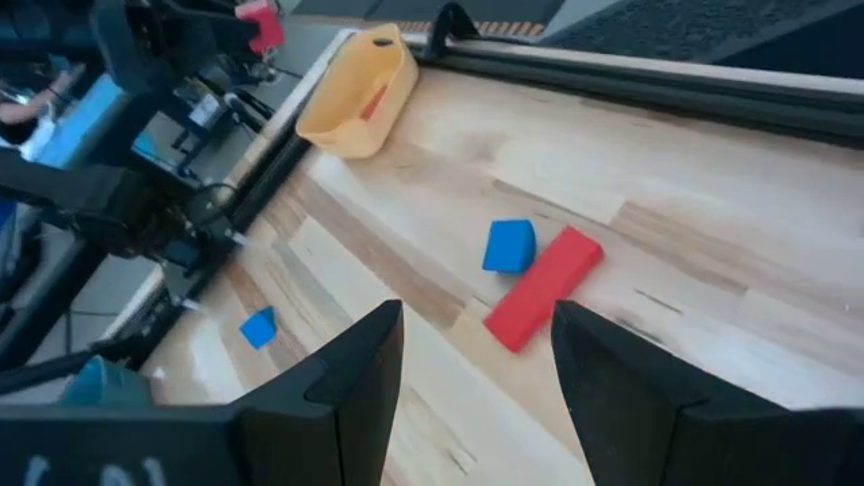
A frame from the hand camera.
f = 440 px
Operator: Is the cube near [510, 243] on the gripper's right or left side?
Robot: Right
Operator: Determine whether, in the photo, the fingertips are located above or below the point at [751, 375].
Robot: Above
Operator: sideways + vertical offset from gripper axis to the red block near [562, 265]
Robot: 71 mm right; 57 mm down
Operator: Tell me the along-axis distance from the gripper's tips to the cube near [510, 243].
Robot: About 198 mm
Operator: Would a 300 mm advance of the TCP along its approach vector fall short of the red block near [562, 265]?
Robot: No
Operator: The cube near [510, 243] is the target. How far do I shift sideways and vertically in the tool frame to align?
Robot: 41 mm right; 52 mm down
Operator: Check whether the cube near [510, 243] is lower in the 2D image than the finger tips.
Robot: No
